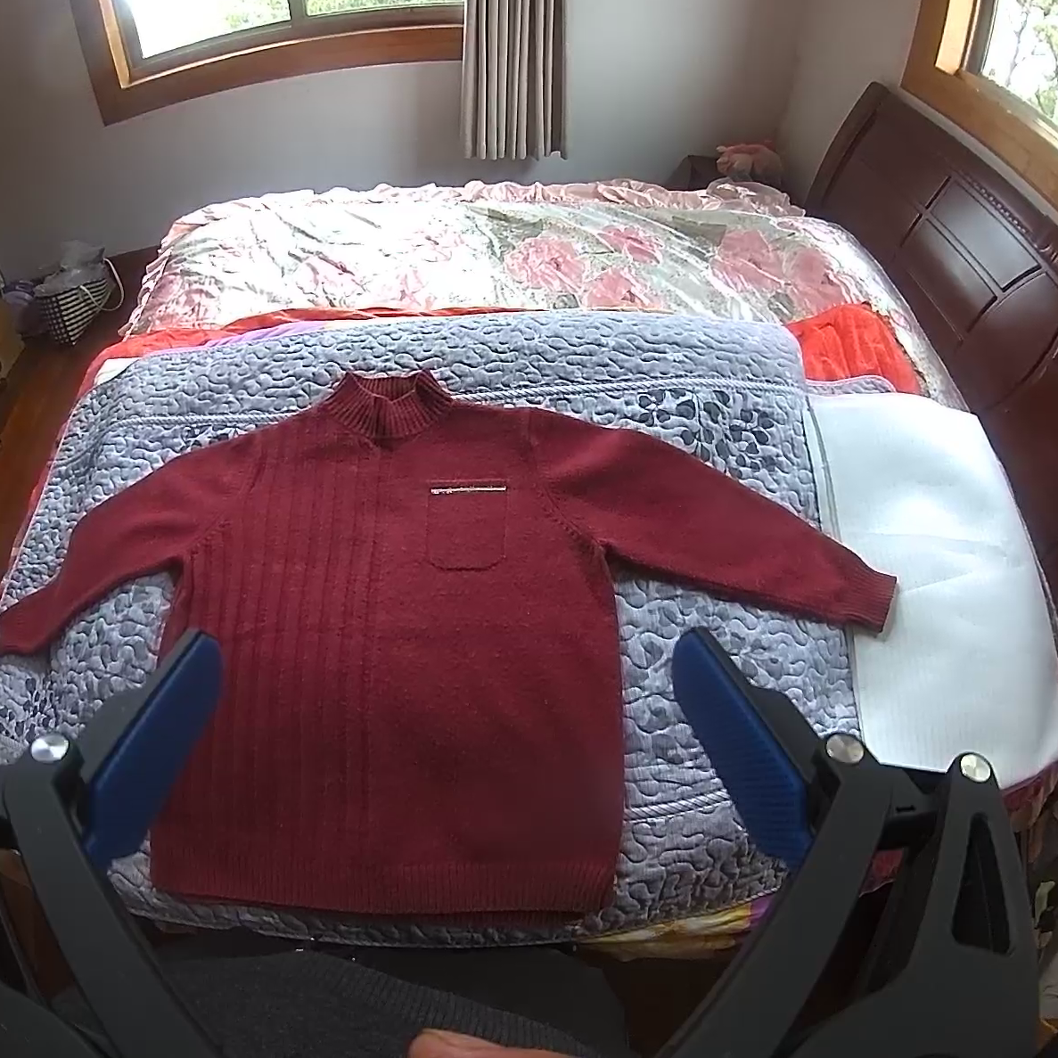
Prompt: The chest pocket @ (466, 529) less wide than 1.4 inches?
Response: no

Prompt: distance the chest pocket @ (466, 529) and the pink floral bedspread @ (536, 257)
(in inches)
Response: about 34.6 inches

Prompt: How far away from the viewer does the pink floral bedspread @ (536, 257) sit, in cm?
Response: about 121.2 centimeters

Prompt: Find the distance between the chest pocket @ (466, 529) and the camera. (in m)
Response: about 0.587 meters

